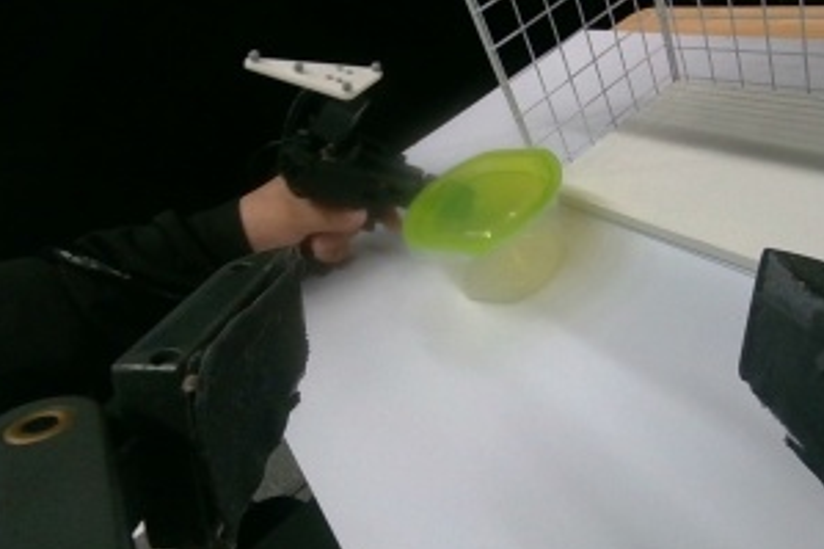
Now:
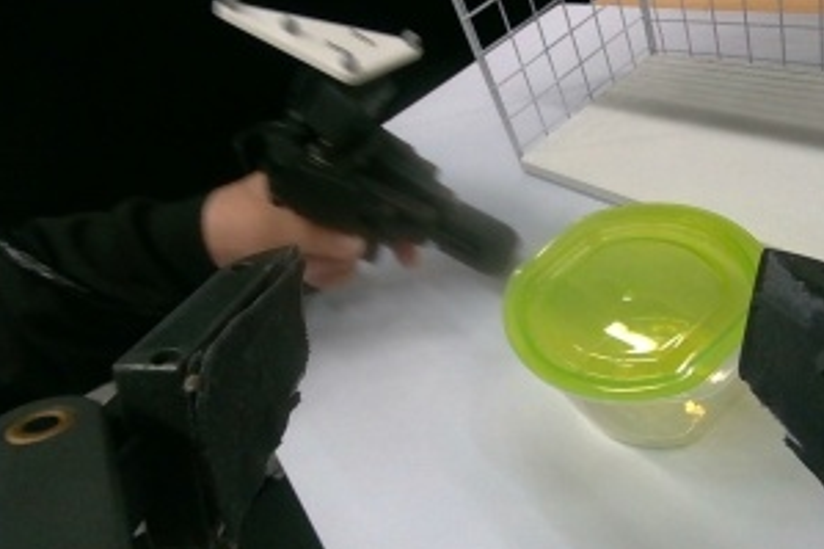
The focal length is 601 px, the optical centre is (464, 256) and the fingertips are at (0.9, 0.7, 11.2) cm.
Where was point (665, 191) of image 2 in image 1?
[686, 218]
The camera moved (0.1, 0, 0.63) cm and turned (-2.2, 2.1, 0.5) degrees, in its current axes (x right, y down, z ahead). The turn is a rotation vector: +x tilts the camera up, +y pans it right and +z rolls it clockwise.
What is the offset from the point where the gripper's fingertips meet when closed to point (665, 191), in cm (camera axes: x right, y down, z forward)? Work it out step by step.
Match in image 1: (686, 218)
Lens distortion: small
With the camera's turn undone = (686, 218) rotated by (2.2, -2.1, -0.5) degrees = (662, 194)
Shift in x = 662 - 665 = -3 px, too small to triangulate
Depth ~ 35.1 cm
Right of the camera = (x - centre x) * depth / focal length = (665 - 464) * 35.1 / 601 = 11.7 cm
Down from the camera = (y - centre y) * depth / focal length = (191 - 256) * 35.1 / 601 = -3.8 cm
From the fingertips = (right, down, depth) - fingertips = (11.7, -3.8, 35.1) - (0.9, 0.7, 11.2) = (10.8, -4.5, 23.9) cm
Is that point where the fingertips would close? no
